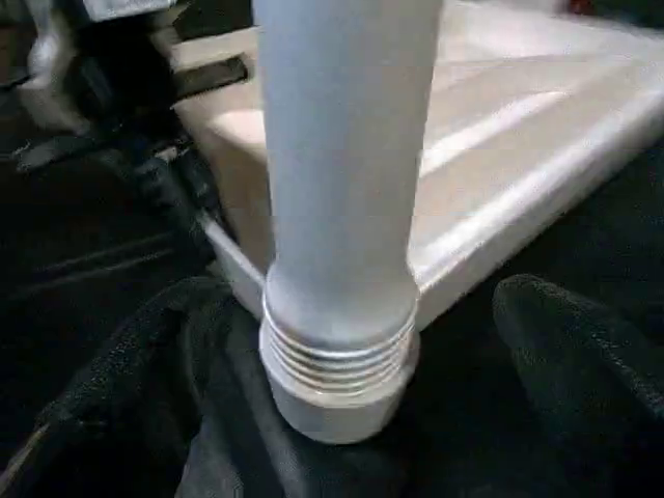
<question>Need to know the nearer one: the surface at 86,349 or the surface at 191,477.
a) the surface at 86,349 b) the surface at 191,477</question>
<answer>b</answer>
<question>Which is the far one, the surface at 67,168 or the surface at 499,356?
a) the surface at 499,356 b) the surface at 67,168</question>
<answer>b</answer>
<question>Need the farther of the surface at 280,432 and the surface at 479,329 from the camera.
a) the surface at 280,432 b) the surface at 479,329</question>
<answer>b</answer>
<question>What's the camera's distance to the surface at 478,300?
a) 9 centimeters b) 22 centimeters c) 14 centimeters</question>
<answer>b</answer>
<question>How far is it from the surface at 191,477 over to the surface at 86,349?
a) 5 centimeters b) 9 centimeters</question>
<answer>b</answer>
